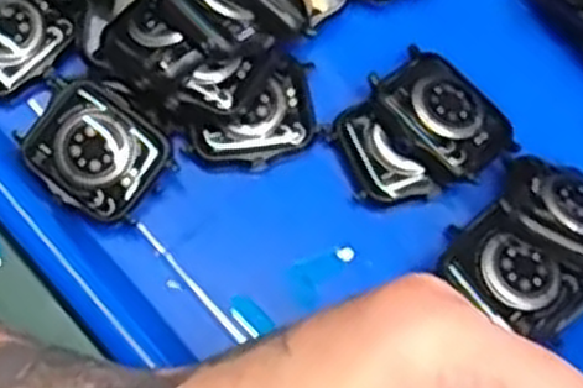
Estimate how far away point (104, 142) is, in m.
0.308
